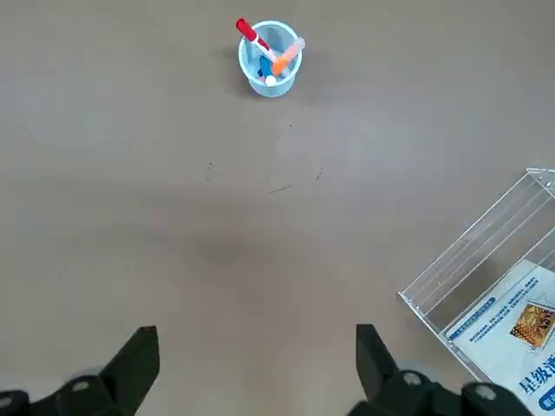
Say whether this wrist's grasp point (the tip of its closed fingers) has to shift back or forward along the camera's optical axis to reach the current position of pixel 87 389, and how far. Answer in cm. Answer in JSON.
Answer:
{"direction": "back", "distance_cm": 5.9}

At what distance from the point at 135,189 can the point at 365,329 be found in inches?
22.26

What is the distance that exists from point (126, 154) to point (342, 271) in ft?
1.455

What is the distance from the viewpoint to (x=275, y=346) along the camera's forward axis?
0.638m

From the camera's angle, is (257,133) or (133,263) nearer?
(257,133)

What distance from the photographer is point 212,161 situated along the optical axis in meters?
0.595

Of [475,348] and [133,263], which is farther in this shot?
[133,263]

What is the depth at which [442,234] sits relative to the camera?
599 millimetres

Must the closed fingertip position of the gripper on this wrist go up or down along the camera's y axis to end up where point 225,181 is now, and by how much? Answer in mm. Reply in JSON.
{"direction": "up", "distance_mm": 104}

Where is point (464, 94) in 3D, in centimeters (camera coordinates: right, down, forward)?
(31.6, -19.5, 56.6)

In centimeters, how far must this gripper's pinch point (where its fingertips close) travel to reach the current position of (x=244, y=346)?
53.0

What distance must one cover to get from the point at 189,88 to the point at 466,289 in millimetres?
613

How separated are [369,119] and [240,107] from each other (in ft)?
0.735

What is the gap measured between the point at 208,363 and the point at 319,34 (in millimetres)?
634

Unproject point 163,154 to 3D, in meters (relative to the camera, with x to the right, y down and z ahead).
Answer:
(-0.205, -0.098, 0.597)

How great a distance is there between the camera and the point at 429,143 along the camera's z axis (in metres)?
0.579

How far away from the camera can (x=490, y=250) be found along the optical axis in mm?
598

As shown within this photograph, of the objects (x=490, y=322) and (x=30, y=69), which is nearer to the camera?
(x=490, y=322)

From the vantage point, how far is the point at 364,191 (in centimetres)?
59.4

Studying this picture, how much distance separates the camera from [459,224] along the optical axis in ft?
1.952

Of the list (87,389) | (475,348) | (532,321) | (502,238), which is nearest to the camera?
(87,389)

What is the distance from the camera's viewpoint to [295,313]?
628mm

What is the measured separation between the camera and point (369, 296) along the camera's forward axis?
24.36 inches

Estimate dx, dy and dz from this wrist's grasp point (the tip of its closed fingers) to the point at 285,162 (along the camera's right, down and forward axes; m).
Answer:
(0.021, -0.137, 0.436)

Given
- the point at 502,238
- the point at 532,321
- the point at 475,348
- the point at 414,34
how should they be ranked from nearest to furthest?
the point at 532,321
the point at 475,348
the point at 414,34
the point at 502,238

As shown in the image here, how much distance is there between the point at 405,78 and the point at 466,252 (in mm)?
326

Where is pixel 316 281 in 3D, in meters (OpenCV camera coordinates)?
(0.070, 0.132, 0.618)
